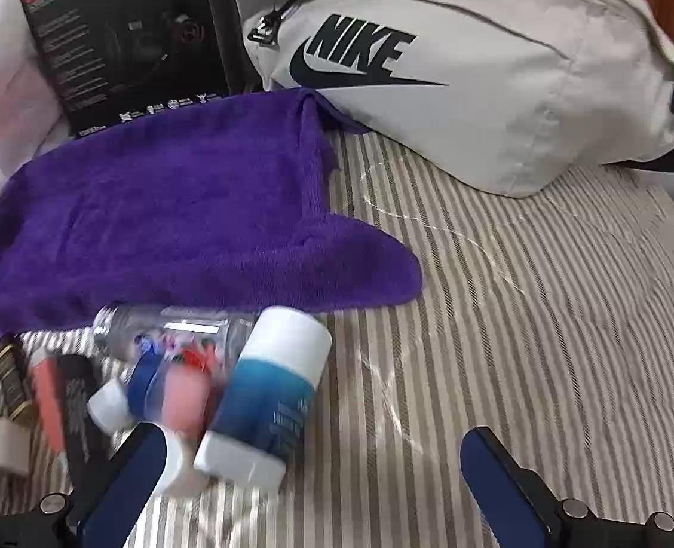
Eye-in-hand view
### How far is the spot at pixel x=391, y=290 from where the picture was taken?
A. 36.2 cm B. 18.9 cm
B. 18.9 cm

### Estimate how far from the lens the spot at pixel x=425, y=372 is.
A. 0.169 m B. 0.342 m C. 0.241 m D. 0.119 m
A. 0.169 m

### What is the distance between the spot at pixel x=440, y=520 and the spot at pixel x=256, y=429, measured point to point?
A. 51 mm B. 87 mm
B. 87 mm

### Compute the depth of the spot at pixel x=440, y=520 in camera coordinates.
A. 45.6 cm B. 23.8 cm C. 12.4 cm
C. 12.4 cm

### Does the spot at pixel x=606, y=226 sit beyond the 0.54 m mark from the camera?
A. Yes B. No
B. No

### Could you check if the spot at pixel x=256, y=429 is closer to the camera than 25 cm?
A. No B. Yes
B. Yes

